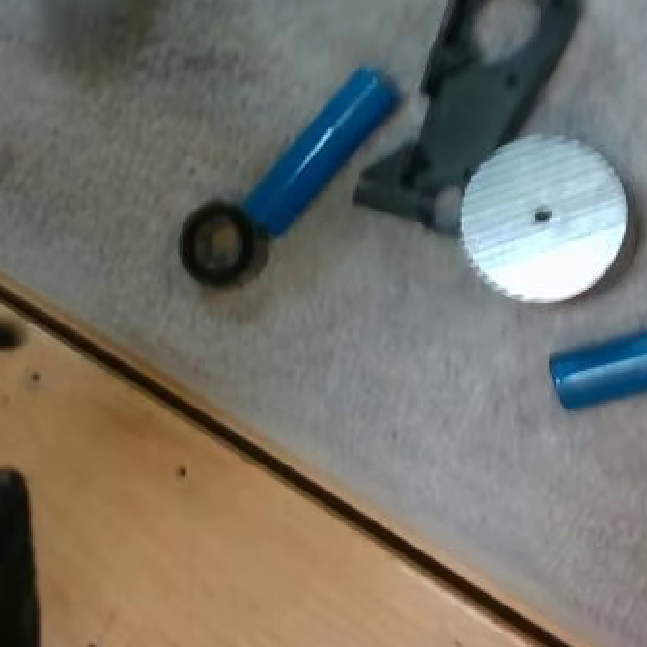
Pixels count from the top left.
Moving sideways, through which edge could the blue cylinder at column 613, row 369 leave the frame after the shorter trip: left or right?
right

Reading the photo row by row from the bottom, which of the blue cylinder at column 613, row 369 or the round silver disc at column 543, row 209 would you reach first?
the blue cylinder

